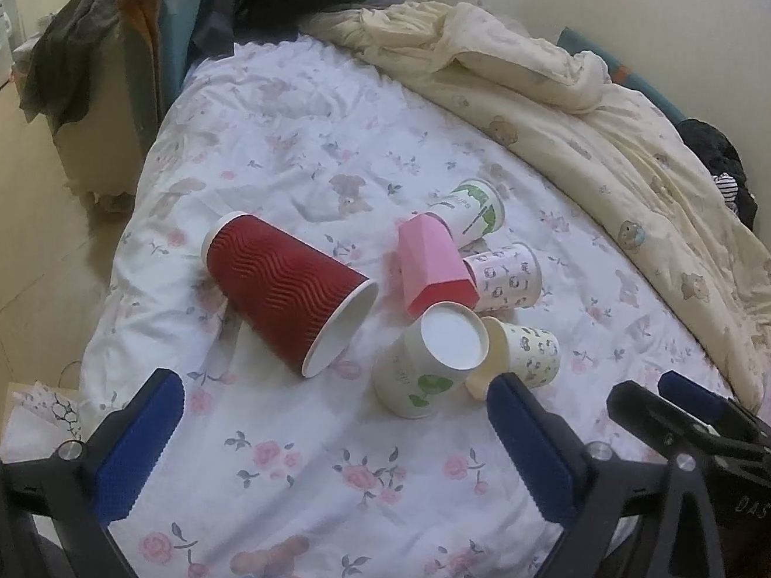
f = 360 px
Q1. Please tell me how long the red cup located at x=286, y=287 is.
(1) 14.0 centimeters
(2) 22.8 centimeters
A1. 1

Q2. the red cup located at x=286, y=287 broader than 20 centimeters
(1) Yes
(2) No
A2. 2

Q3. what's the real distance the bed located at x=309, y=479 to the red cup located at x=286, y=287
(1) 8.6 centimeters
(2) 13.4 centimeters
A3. 2

